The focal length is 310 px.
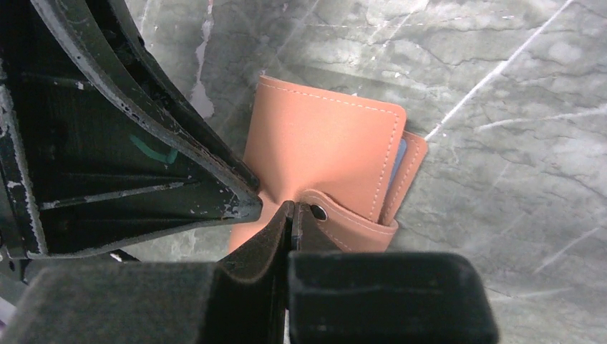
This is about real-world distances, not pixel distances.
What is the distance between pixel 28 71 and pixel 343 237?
12.7 cm

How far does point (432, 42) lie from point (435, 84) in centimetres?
1.7

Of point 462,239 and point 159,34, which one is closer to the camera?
point 462,239

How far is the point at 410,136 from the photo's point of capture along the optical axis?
139 mm

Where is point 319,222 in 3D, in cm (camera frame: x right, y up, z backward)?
(0.5, -2.5, -15.1)

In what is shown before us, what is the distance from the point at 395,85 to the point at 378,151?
0.099 feet

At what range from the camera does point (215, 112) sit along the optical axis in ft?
0.561

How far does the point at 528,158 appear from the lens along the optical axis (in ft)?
0.421

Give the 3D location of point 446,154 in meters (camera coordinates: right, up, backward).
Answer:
(0.061, 0.007, -0.138)

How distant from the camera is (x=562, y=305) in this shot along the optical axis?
14.0cm

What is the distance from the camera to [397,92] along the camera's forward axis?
5.42 inches

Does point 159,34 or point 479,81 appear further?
point 159,34

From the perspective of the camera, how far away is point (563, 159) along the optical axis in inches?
4.89

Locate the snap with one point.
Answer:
[316, 212]

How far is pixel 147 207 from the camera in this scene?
12.1 cm

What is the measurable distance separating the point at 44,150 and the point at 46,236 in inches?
1.13

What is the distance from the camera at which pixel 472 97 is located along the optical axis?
0.129m

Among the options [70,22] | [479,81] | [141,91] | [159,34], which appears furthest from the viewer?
[159,34]
